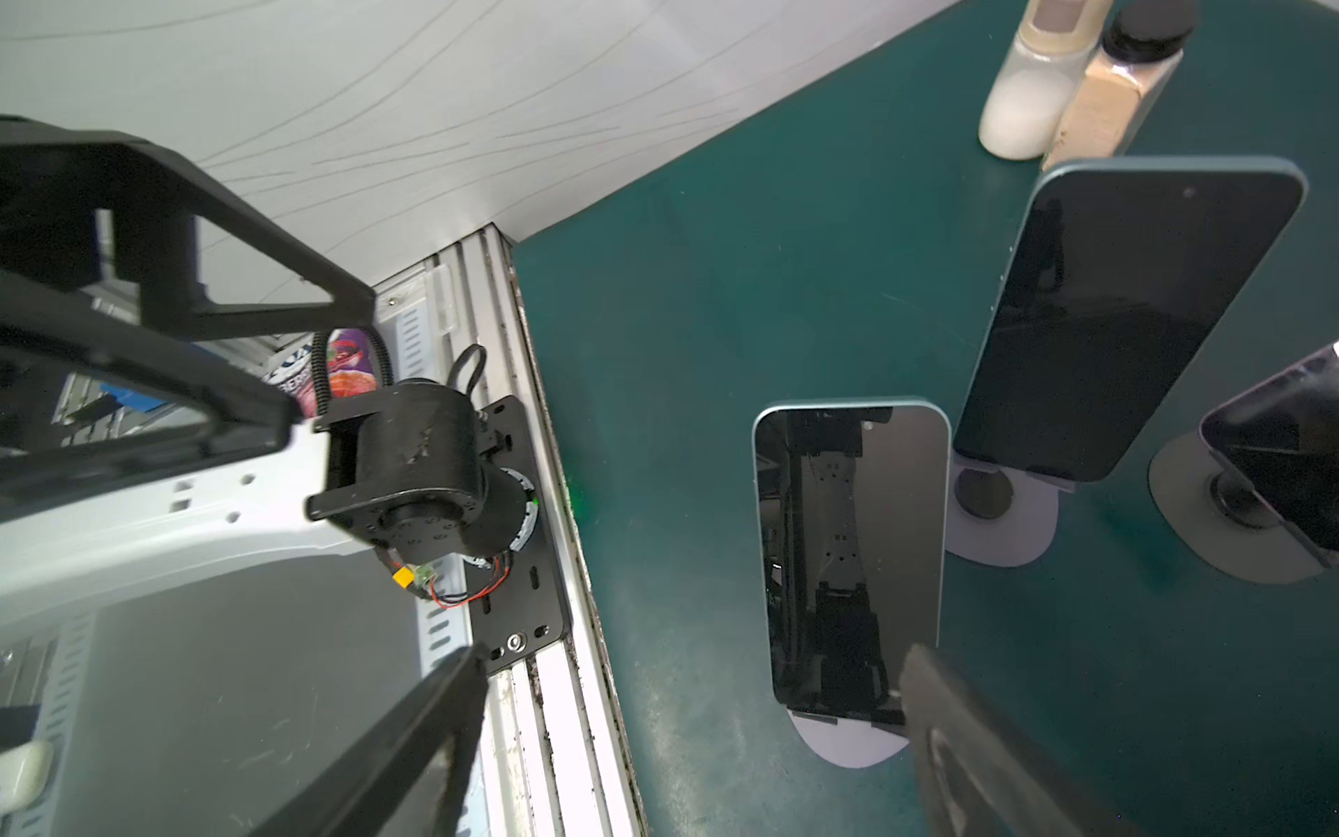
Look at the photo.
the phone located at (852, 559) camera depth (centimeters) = 19
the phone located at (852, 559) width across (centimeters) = 7
